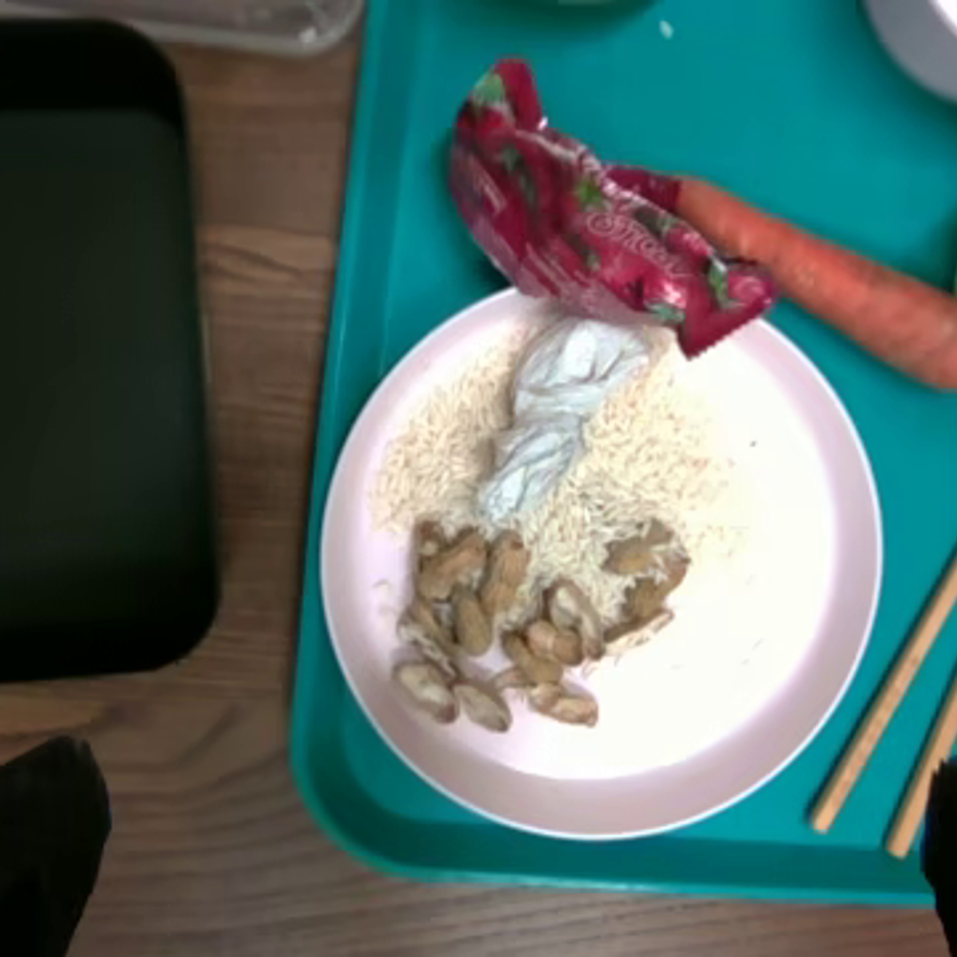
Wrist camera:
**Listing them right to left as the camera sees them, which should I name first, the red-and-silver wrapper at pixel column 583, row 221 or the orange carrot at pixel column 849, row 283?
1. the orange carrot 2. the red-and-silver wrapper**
1

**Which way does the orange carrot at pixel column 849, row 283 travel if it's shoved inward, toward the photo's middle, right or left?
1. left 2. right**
1

